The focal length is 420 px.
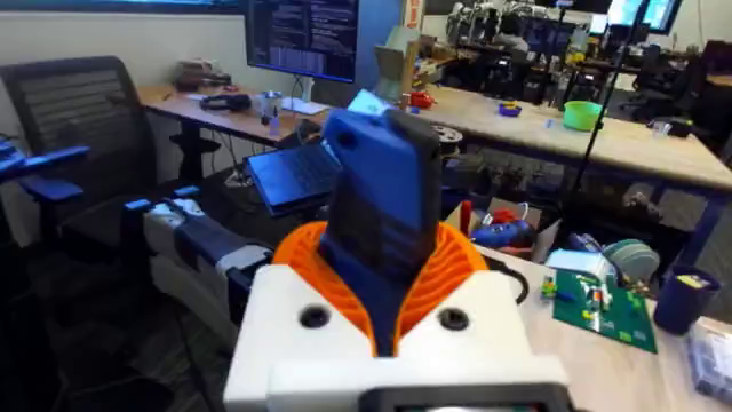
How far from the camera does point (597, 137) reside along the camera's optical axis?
7.283ft

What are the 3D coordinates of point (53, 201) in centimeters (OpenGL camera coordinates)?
(-93.6, -0.6, -123.0)

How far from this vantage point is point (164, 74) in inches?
90.73

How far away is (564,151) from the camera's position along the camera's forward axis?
1.999 m

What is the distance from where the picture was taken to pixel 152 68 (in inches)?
88.29

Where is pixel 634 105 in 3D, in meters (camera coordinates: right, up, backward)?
(3.767, 1.349, -5.978)

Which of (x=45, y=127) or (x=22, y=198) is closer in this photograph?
(x=45, y=127)

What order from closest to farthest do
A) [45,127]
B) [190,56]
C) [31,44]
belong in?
[45,127] → [31,44] → [190,56]

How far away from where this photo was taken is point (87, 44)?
193.4cm

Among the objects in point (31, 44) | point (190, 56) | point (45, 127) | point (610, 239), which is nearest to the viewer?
point (45, 127)

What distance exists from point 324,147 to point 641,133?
6.762 feet

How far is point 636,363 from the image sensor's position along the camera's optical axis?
0.644 metres

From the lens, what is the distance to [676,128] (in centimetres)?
243.7

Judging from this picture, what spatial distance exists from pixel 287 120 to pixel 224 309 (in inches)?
58.16

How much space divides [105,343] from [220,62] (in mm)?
1745

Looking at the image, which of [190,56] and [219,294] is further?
[190,56]

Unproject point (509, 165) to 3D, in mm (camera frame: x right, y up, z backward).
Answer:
(1086, 272, -3281)

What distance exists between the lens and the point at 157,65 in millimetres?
2260

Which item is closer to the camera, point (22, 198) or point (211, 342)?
point (211, 342)

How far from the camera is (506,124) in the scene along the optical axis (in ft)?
7.504

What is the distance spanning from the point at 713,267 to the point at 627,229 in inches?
41.13

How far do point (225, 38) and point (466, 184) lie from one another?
1.796m

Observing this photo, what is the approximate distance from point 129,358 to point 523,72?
3.085m
